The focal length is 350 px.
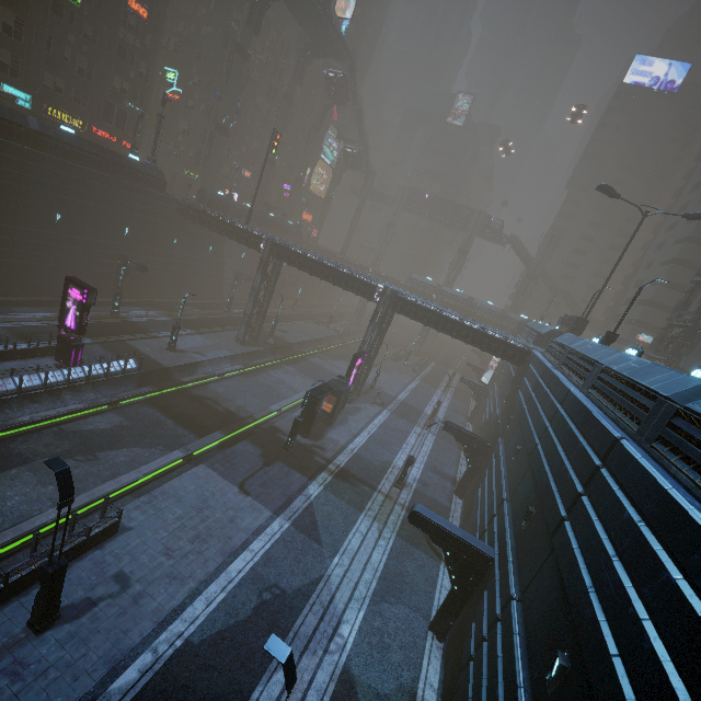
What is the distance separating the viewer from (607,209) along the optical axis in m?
74.0

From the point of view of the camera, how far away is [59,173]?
28.6 meters

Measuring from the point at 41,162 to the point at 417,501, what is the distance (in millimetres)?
38211

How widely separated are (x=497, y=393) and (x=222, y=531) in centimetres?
2957

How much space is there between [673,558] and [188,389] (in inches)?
1149

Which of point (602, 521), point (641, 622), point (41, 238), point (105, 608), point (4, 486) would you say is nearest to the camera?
point (641, 622)

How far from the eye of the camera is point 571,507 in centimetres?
1018

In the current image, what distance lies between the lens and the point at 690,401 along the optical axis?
8.81 meters

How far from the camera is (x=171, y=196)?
38.4 metres

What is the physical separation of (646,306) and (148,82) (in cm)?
7030

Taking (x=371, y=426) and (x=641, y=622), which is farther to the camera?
(x=371, y=426)

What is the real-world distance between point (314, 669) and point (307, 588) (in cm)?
297

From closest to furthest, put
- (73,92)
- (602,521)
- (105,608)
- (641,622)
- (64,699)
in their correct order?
1. (641,622)
2. (602,521)
3. (64,699)
4. (105,608)
5. (73,92)

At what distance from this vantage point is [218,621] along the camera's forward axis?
12.7 m

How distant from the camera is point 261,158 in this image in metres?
61.5

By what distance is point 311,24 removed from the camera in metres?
45.6

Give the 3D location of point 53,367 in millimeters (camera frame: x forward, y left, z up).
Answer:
(22750, 19302, -1102)

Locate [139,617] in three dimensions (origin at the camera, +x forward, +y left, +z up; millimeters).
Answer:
(11953, 7191, -9096)

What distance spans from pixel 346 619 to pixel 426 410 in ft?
94.8

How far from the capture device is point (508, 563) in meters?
12.5

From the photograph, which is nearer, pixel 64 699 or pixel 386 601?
pixel 64 699

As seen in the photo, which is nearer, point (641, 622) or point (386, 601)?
point (641, 622)

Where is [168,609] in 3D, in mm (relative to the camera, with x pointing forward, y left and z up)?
(12477, 6492, -9221)
